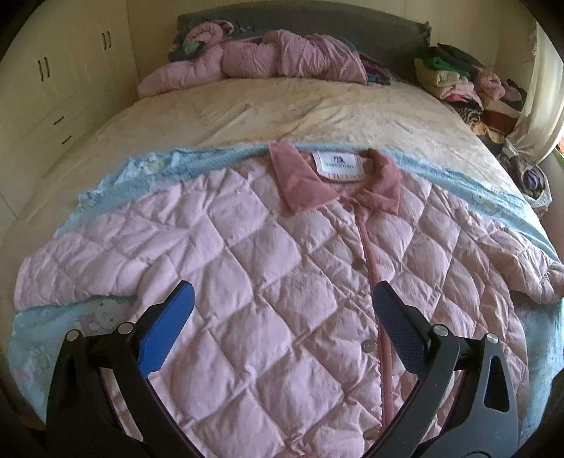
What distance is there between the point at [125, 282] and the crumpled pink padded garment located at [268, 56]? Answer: 1183 mm
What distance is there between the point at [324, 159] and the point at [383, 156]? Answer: 113 mm
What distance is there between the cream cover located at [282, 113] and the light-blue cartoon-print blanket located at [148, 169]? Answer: 423 mm
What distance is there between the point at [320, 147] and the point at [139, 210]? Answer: 353 mm
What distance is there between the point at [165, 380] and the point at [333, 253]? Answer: 237 mm
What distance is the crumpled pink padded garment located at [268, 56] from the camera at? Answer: 894 mm
